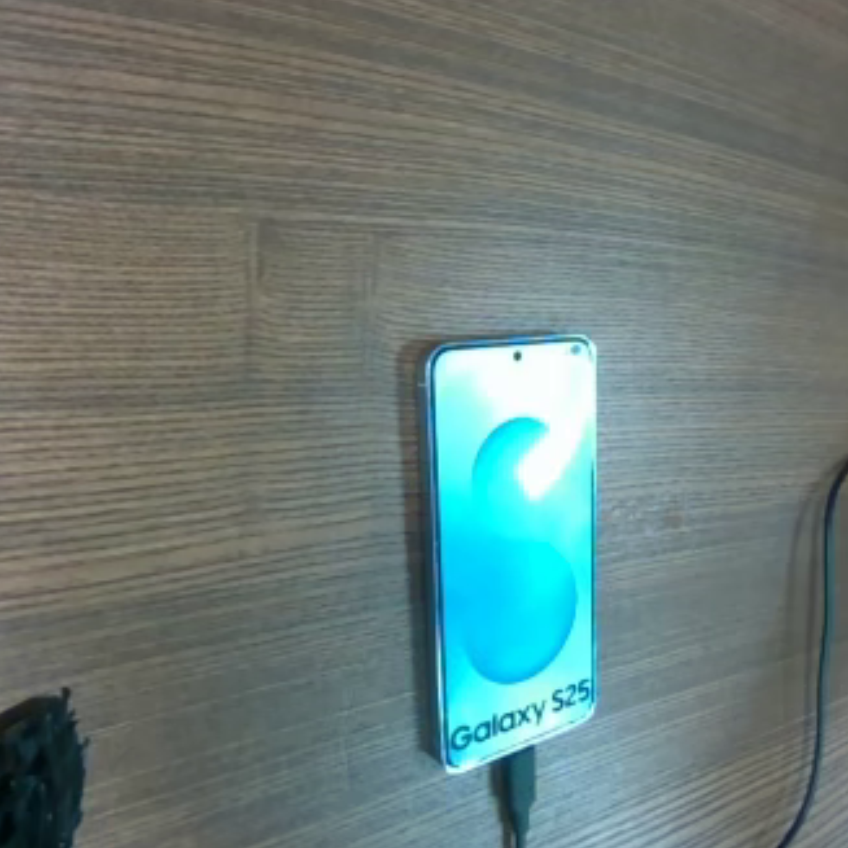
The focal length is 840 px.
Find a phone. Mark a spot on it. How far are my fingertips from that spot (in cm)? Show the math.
Where the fingertips would meet: pixel (480, 748), depth: about 9.5 cm
Phone: pixel (506, 387), depth: about 27.6 cm
Ahead = object depth - fingertip depth = 27.6 - 9.5 = 18.1 cm
Right of the fingertips: about 0.7 cm
Down from the fingertips: about -5.5 cm
Total distance = sqrt(ahead^2 + right^2 + down^2) = sqrt(18.1^2 + 0.7^2 + (-5.5)^2) = 18.9 cm
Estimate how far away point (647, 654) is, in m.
0.35
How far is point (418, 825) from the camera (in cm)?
28.8
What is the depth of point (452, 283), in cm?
26.9
